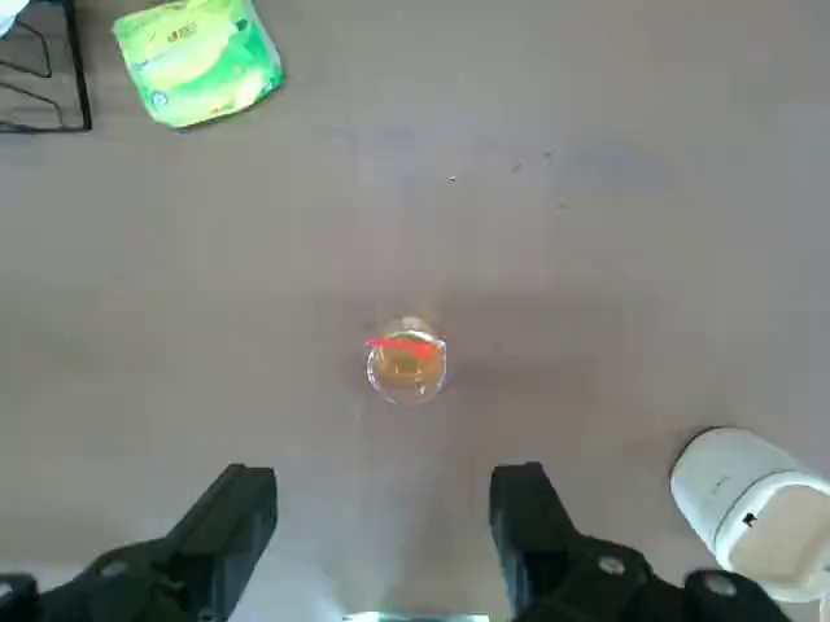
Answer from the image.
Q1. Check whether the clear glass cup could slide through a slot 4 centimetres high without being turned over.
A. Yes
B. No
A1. B.

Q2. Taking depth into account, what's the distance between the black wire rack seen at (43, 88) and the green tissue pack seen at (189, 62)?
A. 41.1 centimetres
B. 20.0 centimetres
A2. B.

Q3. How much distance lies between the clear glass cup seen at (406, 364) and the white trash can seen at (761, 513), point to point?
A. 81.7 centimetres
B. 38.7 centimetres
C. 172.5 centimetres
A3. B.

